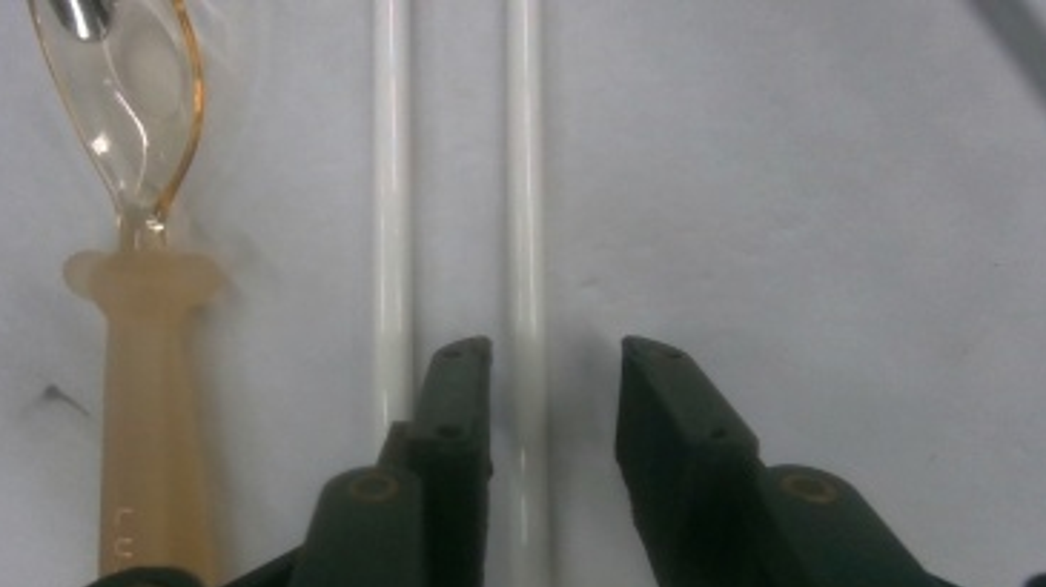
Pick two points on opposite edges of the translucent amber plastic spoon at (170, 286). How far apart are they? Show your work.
True size ≈ 2.3 cm
Edge pixels: (87, 297), (217, 281)
Size in the image = √((217 - 87)² + (297 - 281)²) = 131 px
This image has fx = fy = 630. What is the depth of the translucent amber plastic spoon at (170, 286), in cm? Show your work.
Distance from the camera = focal length × true size / size in the image = 630 × 2.3 / 131 = 11.1 cm
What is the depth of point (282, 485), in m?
0.122
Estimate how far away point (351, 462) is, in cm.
12.1
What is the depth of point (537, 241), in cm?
11.5
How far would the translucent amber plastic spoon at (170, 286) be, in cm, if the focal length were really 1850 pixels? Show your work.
Distance from the camera = focal length × true size / size in the image = 1850 × 2.3 / 131 = 32.5 cm
